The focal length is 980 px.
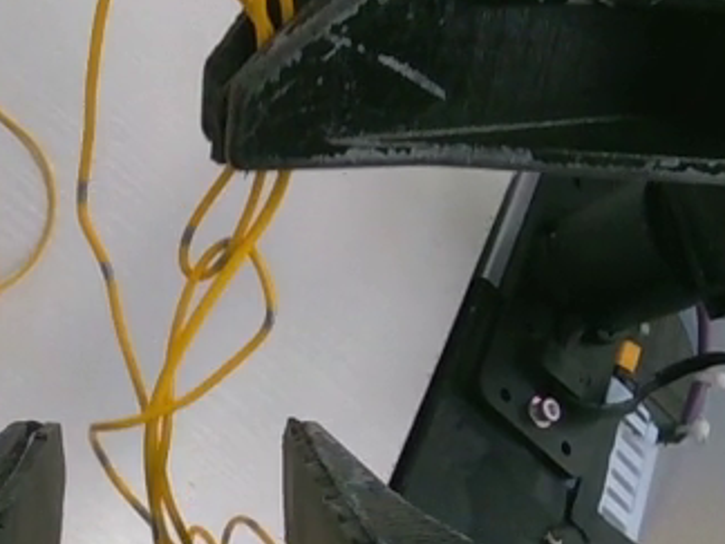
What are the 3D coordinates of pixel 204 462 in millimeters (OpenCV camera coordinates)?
(-55, 66, 334)

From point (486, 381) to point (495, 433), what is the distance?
0.074ft

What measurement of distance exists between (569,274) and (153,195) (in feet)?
0.675

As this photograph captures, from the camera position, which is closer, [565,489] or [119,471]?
[119,471]

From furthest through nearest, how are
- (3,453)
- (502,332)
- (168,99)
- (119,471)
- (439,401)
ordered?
(502,332)
(439,401)
(168,99)
(119,471)
(3,453)

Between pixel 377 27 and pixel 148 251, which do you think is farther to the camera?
pixel 148 251

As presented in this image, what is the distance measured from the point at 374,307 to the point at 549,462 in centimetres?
10.6

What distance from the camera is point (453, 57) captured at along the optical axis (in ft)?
0.447

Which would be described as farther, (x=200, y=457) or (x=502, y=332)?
(x=502, y=332)

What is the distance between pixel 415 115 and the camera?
138 mm

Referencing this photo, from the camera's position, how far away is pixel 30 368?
30.3 centimetres

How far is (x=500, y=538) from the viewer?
411mm

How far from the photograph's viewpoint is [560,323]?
1.549 feet

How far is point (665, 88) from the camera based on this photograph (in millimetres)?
153

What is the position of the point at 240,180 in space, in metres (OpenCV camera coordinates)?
(-0.049, -0.036, 0.387)

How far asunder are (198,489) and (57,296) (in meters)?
0.082

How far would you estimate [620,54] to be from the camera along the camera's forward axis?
0.148 meters

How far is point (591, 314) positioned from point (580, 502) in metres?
0.086

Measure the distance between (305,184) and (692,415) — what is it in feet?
0.781

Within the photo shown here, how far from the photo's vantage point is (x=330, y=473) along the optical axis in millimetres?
115

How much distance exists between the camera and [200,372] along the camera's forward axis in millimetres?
345

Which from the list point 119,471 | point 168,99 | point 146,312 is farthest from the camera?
point 168,99

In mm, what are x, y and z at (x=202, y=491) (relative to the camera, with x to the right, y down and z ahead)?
(-56, 76, 330)
